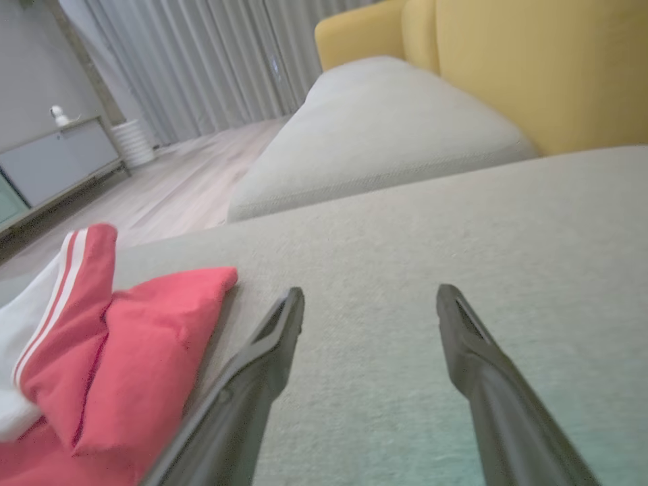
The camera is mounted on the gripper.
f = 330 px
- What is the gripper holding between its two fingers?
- Nothing
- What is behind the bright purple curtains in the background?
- The curtains are grey, not purple
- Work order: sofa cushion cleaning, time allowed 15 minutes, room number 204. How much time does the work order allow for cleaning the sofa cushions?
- The work order allows 15 minutes.
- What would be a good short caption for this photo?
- An open gripper hovers over a grey sofa seat with a red and white cloth lying on it.
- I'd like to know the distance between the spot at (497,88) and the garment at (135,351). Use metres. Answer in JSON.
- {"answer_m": 0.831}
